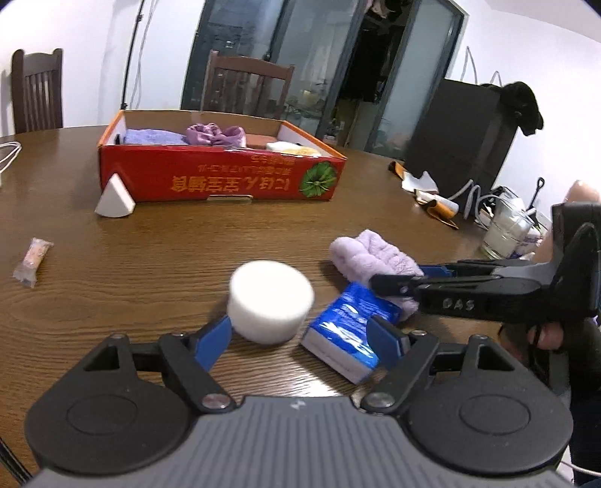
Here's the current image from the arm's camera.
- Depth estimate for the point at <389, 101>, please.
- Approximately 2243 millimeters
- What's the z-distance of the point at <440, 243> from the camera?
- Approximately 427 millimeters
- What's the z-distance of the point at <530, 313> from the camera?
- Approximately 134 millimeters
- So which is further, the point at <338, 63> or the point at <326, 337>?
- The point at <338, 63>
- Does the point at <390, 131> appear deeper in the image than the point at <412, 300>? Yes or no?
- Yes
